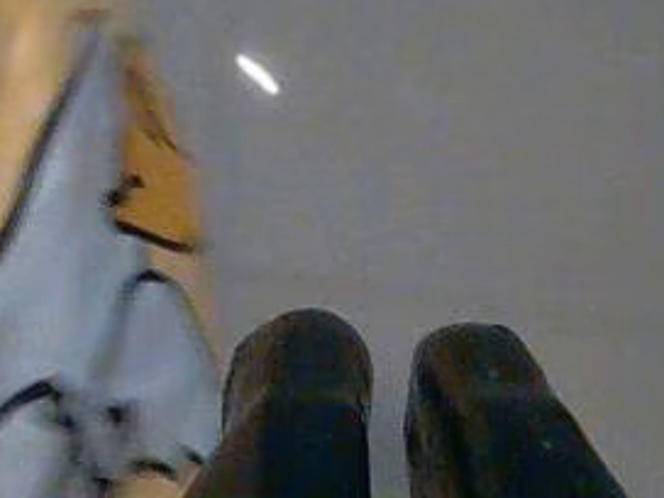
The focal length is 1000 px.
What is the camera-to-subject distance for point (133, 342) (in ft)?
1.290

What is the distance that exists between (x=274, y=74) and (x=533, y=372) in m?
0.841

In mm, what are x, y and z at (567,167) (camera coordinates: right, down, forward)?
(216, -74, 923)

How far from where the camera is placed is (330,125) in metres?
0.893

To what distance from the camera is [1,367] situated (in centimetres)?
34.3

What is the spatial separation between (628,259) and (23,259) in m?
0.639

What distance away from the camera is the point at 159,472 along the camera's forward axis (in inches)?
15.23

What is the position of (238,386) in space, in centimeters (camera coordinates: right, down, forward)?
(-0.9, 1.3, 9.4)

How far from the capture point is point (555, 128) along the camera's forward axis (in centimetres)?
94.8

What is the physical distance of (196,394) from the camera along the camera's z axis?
41.8 centimetres

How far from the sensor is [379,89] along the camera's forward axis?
0.928 m

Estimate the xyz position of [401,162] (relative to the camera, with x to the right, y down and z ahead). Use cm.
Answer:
(6.1, -7.6, 88.7)

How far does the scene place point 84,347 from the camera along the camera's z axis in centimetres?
37.1

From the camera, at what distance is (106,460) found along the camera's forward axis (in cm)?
36.8
